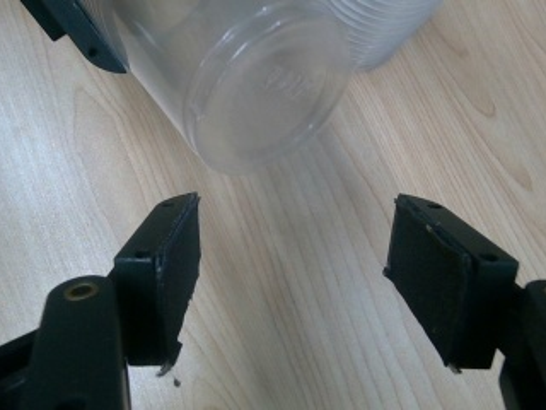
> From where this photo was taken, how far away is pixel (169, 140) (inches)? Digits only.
7.6
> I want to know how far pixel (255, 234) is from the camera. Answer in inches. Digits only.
7.7
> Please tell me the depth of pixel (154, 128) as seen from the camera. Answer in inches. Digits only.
7.6
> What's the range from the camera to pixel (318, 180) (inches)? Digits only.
8.1
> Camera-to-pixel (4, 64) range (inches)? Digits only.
7.2
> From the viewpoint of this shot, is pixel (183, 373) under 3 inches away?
No.
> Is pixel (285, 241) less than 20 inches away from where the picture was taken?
Yes.
